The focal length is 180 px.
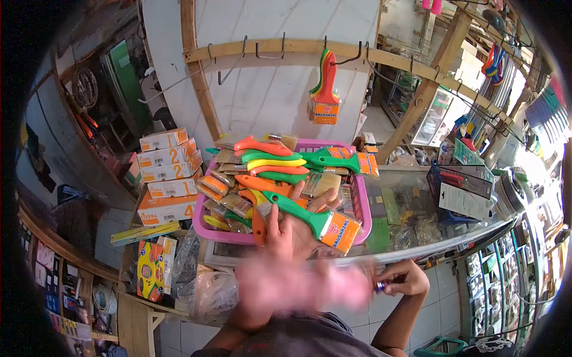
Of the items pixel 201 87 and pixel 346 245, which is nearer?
pixel 346 245

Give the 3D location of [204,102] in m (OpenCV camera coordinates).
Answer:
(-0.295, -0.259, 0.501)

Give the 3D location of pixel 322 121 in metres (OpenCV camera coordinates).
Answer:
(0.068, -0.158, 0.452)

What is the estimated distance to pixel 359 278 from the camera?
26.0cm

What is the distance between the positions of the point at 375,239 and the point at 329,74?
611mm

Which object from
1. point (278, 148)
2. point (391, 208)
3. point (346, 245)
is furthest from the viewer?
point (391, 208)

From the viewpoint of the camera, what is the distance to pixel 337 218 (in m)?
0.326

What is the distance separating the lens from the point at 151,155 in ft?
1.651

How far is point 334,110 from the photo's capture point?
424 millimetres

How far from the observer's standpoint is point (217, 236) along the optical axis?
1.174 ft

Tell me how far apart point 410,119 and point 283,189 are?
1.759 feet

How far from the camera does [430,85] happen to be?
0.418 m

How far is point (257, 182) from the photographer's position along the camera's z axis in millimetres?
397

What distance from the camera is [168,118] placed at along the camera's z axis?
0.604m

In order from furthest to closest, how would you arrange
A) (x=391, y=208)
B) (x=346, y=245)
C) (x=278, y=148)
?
1. (x=391, y=208)
2. (x=278, y=148)
3. (x=346, y=245)

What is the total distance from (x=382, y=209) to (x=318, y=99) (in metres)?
0.550

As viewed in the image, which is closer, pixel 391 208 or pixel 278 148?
pixel 278 148

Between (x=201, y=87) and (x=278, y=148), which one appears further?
(x=201, y=87)

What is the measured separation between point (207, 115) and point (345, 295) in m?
0.635

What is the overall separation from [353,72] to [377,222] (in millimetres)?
569

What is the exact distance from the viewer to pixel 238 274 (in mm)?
214

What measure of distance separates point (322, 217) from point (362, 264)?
11.7cm

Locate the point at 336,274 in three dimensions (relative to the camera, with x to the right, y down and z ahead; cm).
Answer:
(6.3, 14.3, 25.3)
